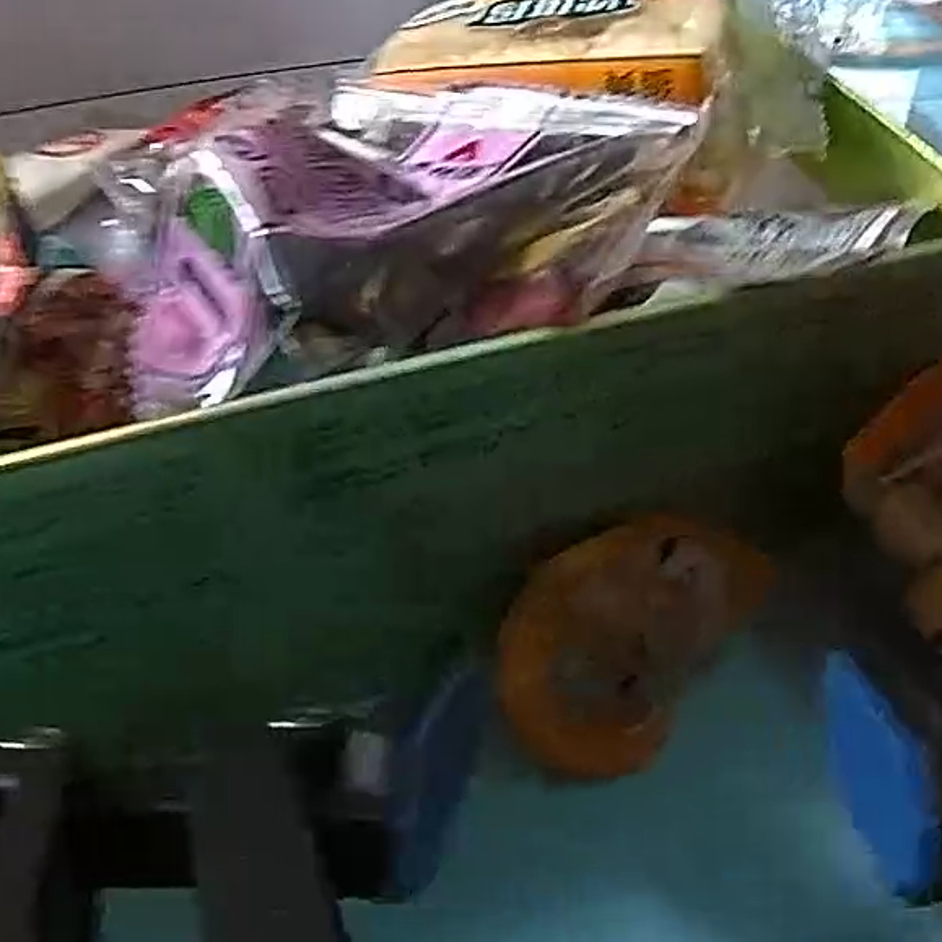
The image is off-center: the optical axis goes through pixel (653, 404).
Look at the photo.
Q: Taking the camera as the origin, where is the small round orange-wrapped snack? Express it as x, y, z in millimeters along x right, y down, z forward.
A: (-4, 40, 183)
